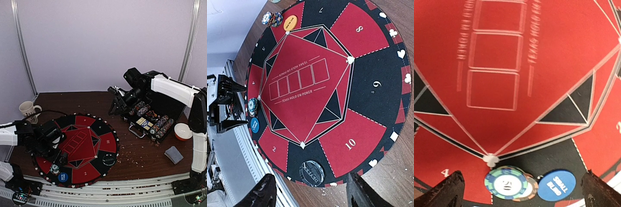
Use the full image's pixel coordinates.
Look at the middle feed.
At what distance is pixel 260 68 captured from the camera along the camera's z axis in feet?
1.40

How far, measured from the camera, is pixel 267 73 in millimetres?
399

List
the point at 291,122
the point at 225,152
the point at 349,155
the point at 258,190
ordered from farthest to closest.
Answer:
1. the point at 225,152
2. the point at 291,122
3. the point at 349,155
4. the point at 258,190

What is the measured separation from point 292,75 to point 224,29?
0.43 meters

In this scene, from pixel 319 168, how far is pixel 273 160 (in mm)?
156

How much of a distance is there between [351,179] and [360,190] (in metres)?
0.02

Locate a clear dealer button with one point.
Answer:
[311, 172]

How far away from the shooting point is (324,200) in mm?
276

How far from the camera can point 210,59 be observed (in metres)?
0.57

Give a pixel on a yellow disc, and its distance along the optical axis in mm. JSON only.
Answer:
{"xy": [290, 21], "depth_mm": 350}

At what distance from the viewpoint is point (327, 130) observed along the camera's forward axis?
10.95 inches

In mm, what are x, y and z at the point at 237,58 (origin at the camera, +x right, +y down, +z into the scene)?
(-315, -194, 554)

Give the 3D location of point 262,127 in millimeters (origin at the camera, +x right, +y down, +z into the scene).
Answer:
(-141, 69, 409)

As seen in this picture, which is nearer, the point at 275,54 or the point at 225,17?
the point at 275,54

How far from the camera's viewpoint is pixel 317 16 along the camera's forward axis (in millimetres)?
301

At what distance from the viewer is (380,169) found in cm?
21.4

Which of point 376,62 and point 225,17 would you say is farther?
point 225,17

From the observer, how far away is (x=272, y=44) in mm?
394

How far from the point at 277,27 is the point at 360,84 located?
30.7cm
